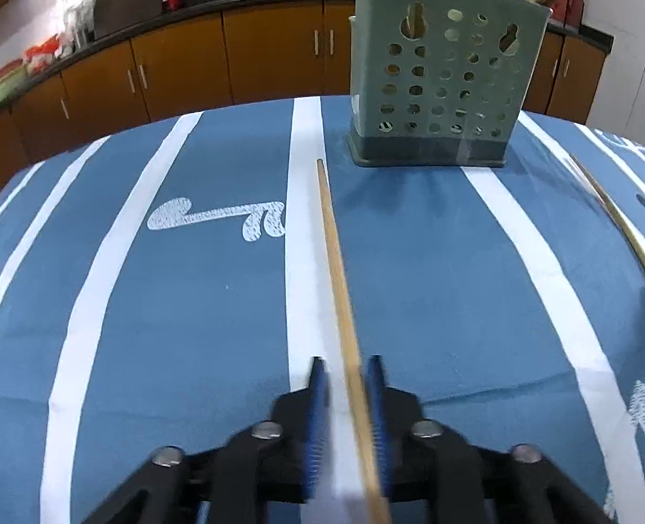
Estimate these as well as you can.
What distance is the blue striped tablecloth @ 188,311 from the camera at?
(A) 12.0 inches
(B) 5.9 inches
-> (B)
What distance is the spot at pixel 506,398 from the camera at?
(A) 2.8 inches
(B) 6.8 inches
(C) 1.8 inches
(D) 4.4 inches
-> (D)
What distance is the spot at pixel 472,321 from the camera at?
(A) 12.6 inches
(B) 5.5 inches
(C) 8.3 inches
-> (B)
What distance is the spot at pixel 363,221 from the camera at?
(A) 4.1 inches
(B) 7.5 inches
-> (B)
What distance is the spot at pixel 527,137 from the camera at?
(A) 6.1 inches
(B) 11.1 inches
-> (B)
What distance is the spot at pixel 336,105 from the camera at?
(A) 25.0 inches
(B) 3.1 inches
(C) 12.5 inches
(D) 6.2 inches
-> (C)
